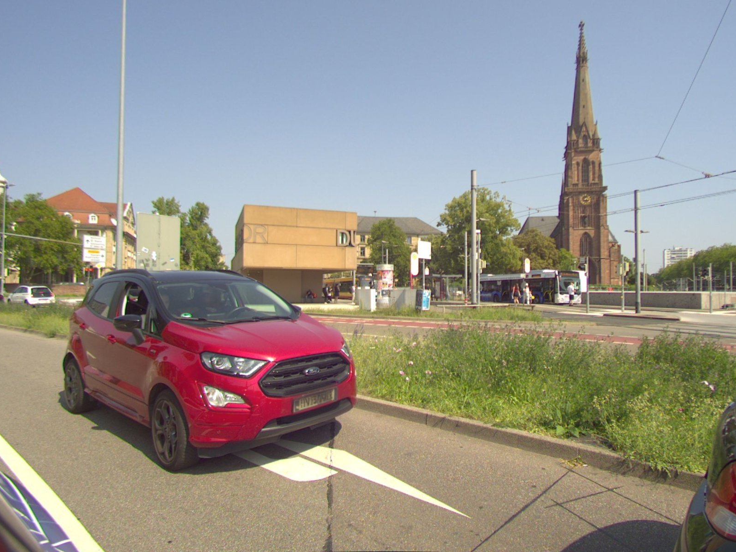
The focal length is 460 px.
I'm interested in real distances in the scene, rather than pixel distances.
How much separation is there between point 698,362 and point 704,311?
35535 millimetres

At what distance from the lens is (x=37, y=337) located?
45.7ft

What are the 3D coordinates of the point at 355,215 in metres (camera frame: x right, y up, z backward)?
(-1.08, 4.97, -38.55)

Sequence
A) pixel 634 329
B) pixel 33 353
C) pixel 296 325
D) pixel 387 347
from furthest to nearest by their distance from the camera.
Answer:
pixel 634 329
pixel 33 353
pixel 387 347
pixel 296 325

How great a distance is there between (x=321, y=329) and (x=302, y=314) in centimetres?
59

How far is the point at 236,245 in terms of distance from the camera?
43.6m

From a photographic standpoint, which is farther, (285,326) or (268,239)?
(268,239)

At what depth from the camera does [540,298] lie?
125 feet

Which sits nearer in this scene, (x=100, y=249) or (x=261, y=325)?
(x=261, y=325)

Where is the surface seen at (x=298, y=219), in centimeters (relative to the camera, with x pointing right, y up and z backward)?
(-557, 435, -3685)

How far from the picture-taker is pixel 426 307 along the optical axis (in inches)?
813

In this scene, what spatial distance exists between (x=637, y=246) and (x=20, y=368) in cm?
2854

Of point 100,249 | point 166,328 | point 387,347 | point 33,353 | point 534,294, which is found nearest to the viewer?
point 166,328

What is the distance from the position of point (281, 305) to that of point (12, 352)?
9259mm

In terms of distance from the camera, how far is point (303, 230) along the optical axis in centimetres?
3704

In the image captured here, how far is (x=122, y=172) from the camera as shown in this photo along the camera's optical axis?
46.8ft

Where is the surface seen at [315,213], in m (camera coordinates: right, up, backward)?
(-4.28, 4.96, -37.36)

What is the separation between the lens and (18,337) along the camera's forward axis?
1417cm

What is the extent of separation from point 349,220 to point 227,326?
34.7m

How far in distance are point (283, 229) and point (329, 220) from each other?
3.83m

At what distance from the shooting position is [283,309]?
5.16m

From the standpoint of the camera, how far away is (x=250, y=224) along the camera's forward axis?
35.7 meters

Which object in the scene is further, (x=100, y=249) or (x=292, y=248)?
(x=100, y=249)
